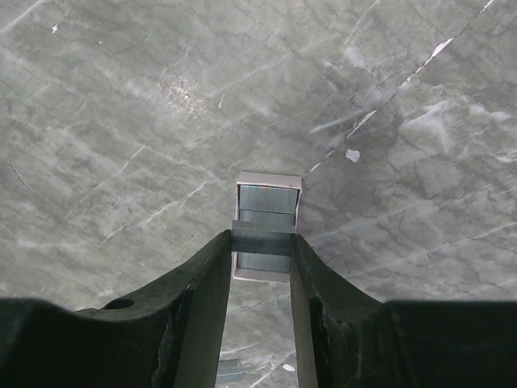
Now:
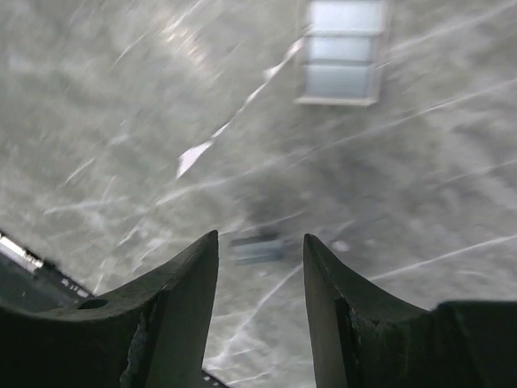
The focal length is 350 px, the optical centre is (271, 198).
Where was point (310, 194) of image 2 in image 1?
[260, 332]
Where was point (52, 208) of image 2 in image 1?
hidden
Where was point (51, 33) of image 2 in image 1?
[52, 223]
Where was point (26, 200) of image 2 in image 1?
hidden
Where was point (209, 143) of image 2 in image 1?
hidden
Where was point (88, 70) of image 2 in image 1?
[80, 247]
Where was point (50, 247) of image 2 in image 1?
hidden
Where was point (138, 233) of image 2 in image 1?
hidden
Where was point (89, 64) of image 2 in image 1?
[81, 243]
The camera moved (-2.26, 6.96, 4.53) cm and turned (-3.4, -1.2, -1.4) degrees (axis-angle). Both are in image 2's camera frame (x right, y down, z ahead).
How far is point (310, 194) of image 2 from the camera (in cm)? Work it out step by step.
Same point in image 1: (260, 332)
Lens distortion: small
Without the rotation = (260, 332) rotated by (3.4, 1.2, 1.4) degrees = (265, 308)
Shift in y = 308 - 194 = 114 px
Pixels from centre = 308 - 198 = 110 px
Depth = (focal length · move down - pixels from centre · move ahead) / shift = (350 · 6.96 - 110 · 4.53) / 114 = (2436 - 498.3) / 114 = 1937.7 / 114 = 17.0 cm
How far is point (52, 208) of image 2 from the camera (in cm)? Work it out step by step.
Same point in image 1: hidden, so can't triangulate
Depth by eye ≈ 18.8 cm
